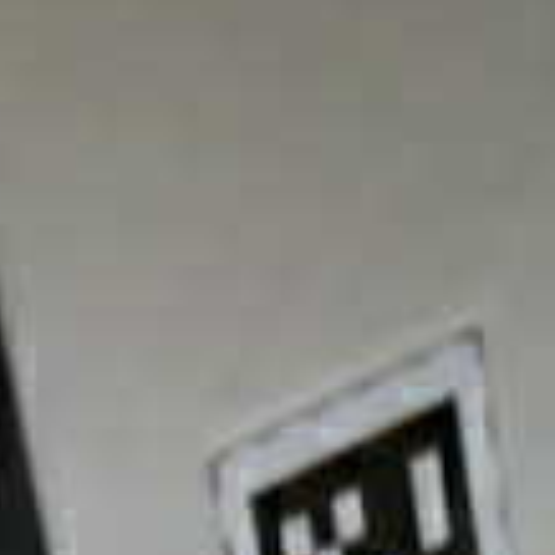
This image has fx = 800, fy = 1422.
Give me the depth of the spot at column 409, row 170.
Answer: 2.9 in
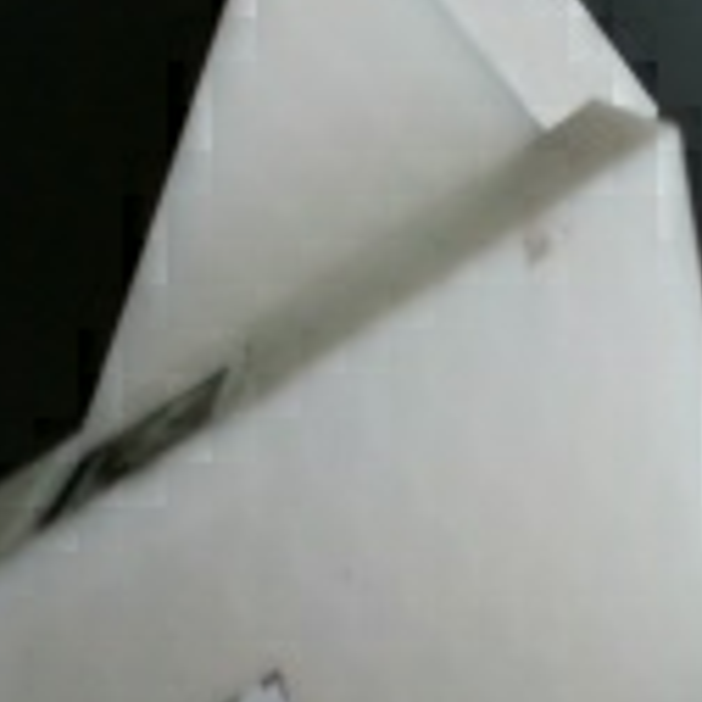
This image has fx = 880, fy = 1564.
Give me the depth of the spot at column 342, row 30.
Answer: 4.4 in
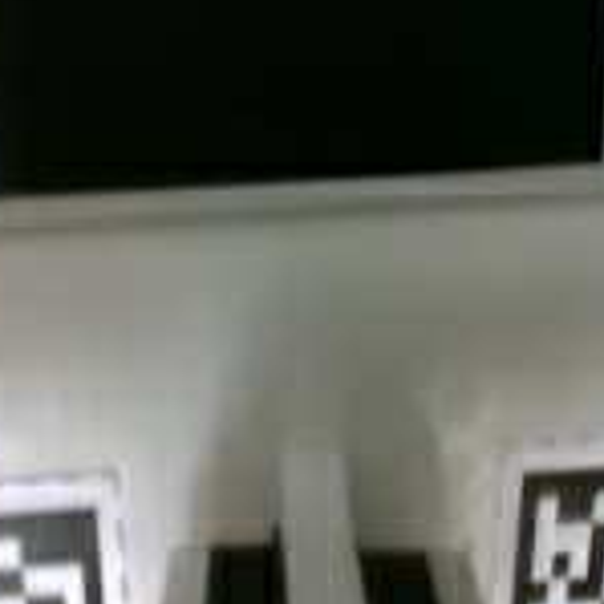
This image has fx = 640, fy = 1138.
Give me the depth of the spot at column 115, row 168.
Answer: 4.4 in
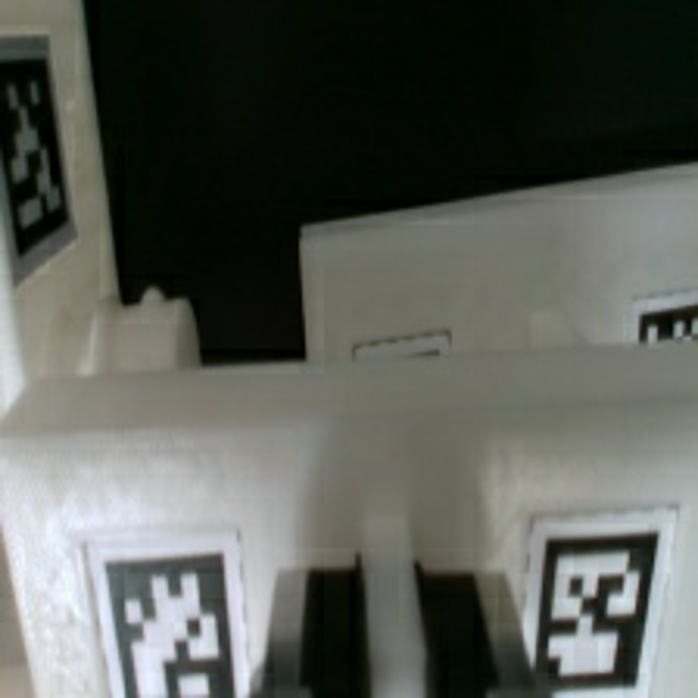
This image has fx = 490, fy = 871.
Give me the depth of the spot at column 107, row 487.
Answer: 2.8 in
